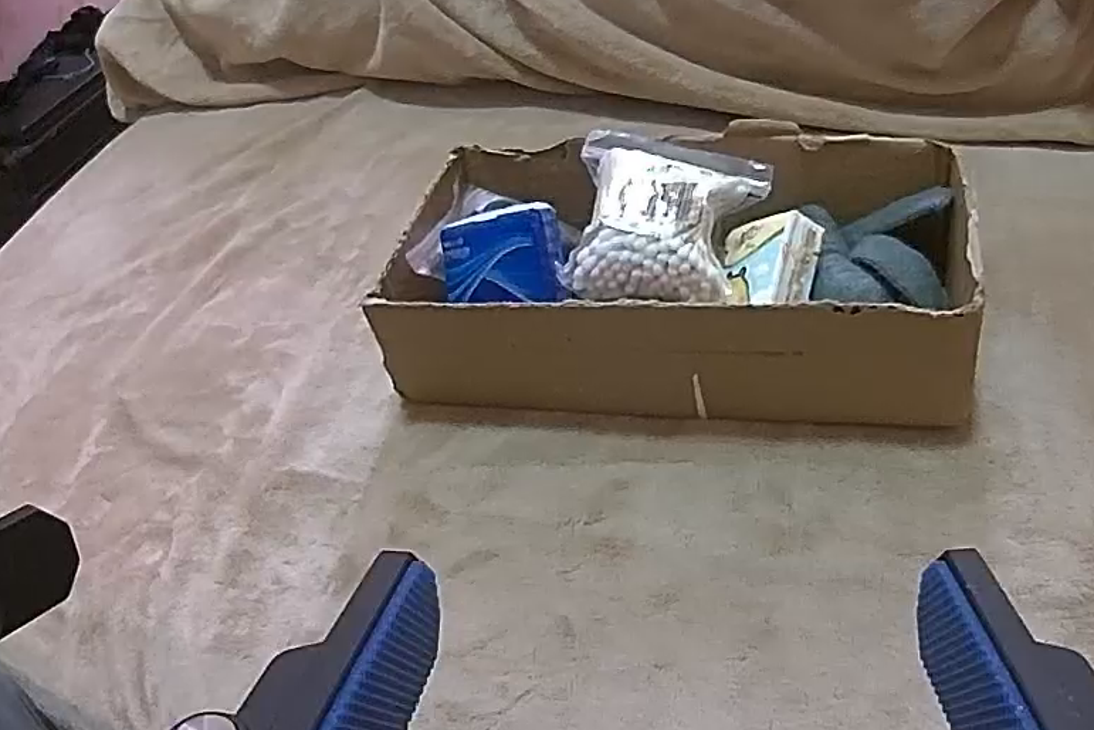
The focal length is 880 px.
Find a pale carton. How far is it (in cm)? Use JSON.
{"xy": [774, 257], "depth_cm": 35.2}
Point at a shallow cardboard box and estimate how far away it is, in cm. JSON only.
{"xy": [678, 368], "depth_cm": 34.8}
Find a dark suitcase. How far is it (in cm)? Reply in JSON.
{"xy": [12, 141], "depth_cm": 121.2}
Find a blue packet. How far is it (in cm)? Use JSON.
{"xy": [501, 250], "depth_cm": 36.7}
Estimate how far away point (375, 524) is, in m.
0.355
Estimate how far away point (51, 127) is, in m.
1.260
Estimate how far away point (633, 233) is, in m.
0.351
